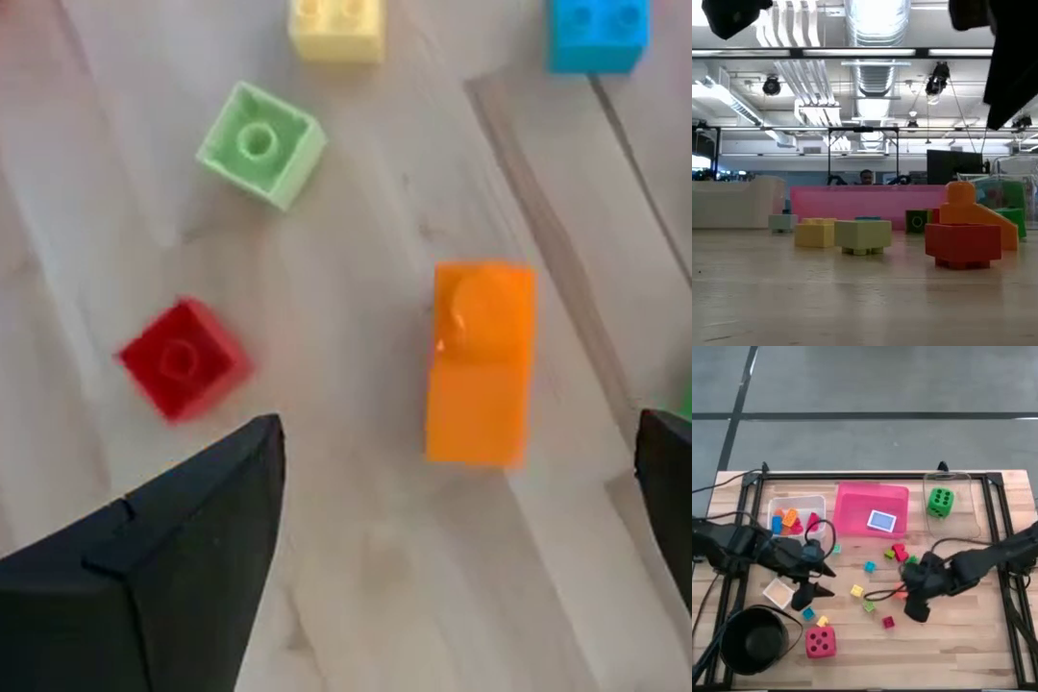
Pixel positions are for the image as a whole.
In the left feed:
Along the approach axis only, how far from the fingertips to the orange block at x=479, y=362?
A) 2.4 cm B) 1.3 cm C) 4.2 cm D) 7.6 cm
D
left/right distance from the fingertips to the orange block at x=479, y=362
0.8 cm to the right
